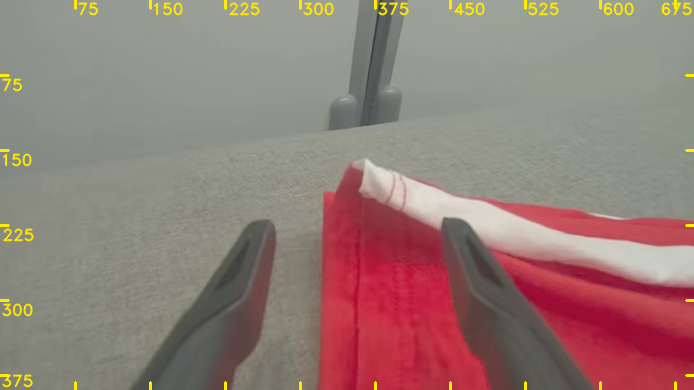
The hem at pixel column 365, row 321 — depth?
about 13.6 cm
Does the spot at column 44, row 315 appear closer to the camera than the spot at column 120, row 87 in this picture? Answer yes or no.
yes
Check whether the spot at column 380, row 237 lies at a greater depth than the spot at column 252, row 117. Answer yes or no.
no
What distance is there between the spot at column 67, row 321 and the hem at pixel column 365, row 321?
about 10.2 cm
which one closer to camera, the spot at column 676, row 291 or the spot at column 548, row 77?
the spot at column 676, row 291
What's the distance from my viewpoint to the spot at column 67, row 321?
about 14.5 cm
